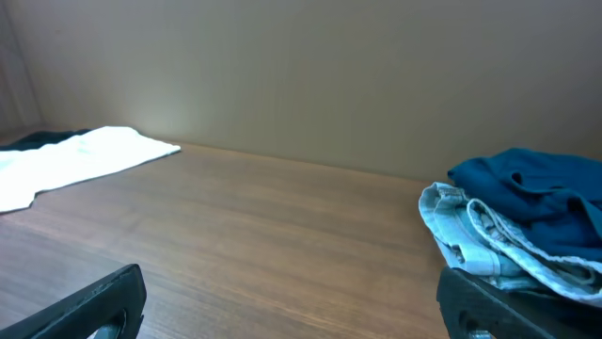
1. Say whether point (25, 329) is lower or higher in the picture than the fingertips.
lower
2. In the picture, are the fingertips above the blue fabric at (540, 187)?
no
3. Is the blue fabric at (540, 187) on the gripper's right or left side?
right
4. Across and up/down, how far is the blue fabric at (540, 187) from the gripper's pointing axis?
right by 28.5 cm, then down by 9.8 cm
